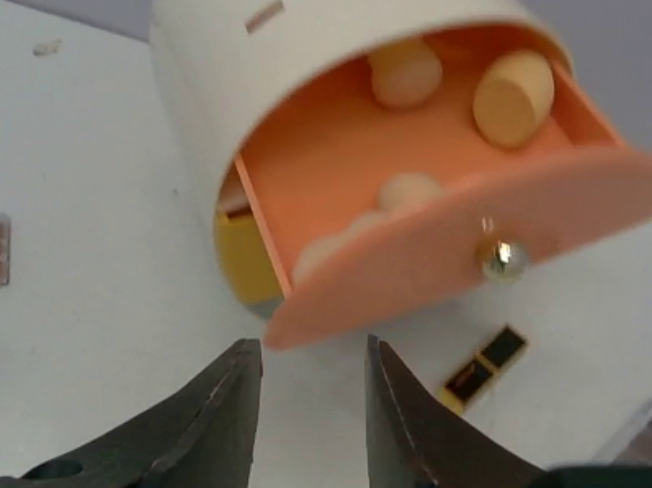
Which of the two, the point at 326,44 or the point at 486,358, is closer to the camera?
the point at 326,44

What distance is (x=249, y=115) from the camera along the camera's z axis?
307 mm

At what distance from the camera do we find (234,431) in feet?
0.37

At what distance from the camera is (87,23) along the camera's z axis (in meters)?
0.73

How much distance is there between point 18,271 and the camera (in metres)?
0.53

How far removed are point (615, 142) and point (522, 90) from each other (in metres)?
0.05

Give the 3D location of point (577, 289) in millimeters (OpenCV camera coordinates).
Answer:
(202, 37, 507)

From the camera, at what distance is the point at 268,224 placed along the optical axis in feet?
1.04

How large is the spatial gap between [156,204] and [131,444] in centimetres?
50.4

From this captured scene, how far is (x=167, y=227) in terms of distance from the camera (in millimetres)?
555

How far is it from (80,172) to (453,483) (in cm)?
58.6

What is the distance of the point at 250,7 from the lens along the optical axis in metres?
0.34

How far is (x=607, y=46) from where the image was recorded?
485 mm

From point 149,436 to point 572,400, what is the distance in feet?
1.40

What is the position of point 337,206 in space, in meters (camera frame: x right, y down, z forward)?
(0.006, -0.019, 0.328)

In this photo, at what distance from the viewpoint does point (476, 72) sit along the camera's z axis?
0.38 meters

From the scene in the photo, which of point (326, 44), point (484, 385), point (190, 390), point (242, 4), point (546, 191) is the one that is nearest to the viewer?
point (190, 390)

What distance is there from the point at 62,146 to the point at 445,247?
0.47m

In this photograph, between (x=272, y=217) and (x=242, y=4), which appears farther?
(x=242, y=4)

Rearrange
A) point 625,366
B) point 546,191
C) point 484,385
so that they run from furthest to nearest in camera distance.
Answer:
1. point 625,366
2. point 484,385
3. point 546,191

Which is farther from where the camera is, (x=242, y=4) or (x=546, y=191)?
(x=242, y=4)

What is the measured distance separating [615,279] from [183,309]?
34.8 centimetres

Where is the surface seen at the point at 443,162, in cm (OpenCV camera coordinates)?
(6.4, -4.4, 34.8)
